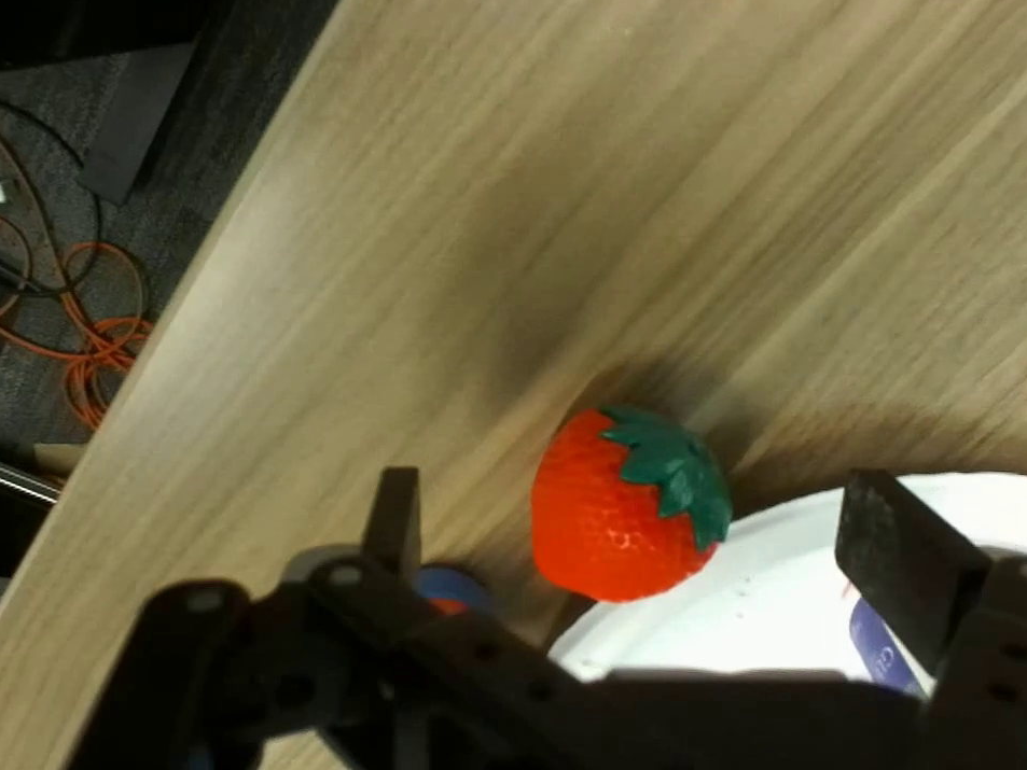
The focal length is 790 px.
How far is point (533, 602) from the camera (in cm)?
23.2
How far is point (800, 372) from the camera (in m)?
0.201
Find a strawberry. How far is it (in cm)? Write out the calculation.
Location: (632, 493)
Endpoints: (535, 477), (723, 540)
Span in the image = √((723 - 535)² + (540 - 477)²) = 198 px
Actual span ≈ 4.4 cm
Distance = focal length · actual span / span in the image = 790 · 4.4 / 198 = 17.6 cm
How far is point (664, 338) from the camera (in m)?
0.196
